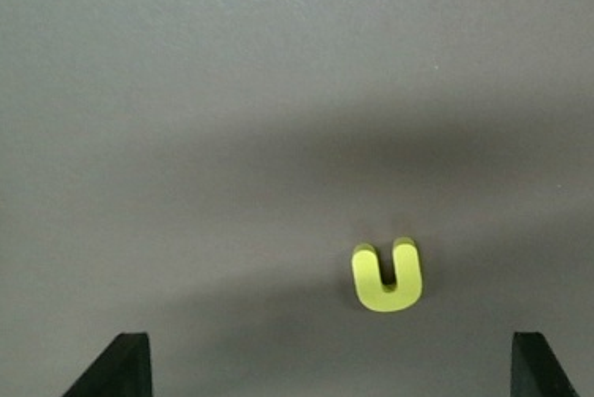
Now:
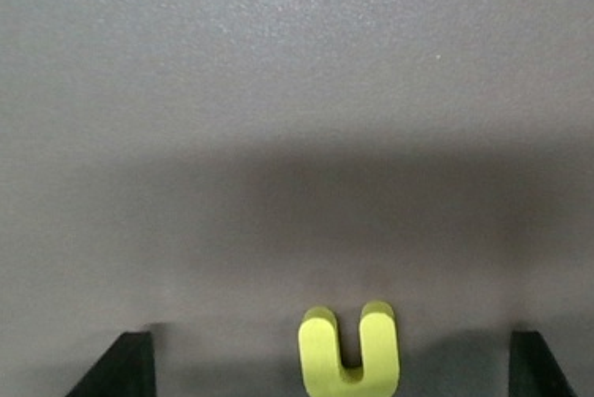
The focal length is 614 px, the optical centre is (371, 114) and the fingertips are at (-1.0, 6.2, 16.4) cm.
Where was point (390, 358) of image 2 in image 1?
[415, 273]
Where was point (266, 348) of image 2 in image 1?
[328, 274]
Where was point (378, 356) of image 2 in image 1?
[406, 273]
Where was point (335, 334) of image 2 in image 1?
[376, 260]
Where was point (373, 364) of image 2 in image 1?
[404, 279]
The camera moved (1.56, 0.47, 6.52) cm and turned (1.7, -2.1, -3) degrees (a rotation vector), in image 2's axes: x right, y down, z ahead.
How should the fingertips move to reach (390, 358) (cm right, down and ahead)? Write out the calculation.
Match in image 1: (415, 273)
Lens distortion: small
With the camera's turn undone = (415, 273) rotated by (-1.7, 2.1, 3) degrees = (429, 296)
Shift in y = 296 − 358 = -62 px
Pixels from centre = 296 − 114 = 182 px
Depth = (focal length × move down − pixels from centre × move ahead) / shift = (614 × 0.47 − 182 × 6.52) / (-62) = (288.58 − 1186.64) / (-62) = -898.06 / (-62) = 14.5 cm
Right of the camera = (x − centre x) × depth / focal length = (390 − 371) × 14.5 / 614 = 0.4 cm
Down from the camera = (y − centre y) × depth / focal length = (358 − 114) × 14.5 / 614 = 5.8 cm
Offset = (right, down, depth) − fingertips = (0.4, 5.8, 14.5) − (-1.0, 6.2, 16.4) = (1.4, -0.4, -1.9) cm
Between the fingers? yes
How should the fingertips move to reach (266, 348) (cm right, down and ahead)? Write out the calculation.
Match in image 1: (328, 274)
Lens distortion: small
With the camera's turn undone = (328, 274) rotated by (-1.7, 2.1, 3) degrees = (341, 291)
Shift in x = 341 − 266 = 75 px
Pixels from centre = 341 − 371 = -30 px
Depth = (focal length × move right − pixels from centre × move ahead) / shift = (614 × 1.56 − (-30) × 6.52) / 75 = (957.84 − (-195.6)) / 75 = 1153.44 / 75 = 15.4 cm
Right of the camera = (x − centre x) × depth / focal length = (266 − 371) × 15.4 / 614 = -2.6 cm
Down from the camera = (y − centre y) × depth / focal length = (348 − 114) × 15.4 / 614 = 5.9 cm
Offset = (right, down, depth) − fingertips = (-2.6, 5.9, 15.4) − (-1.0, 6.2, 16.4) = (-1.6, -0.3, -1.0) cm
Between the fingers? yes
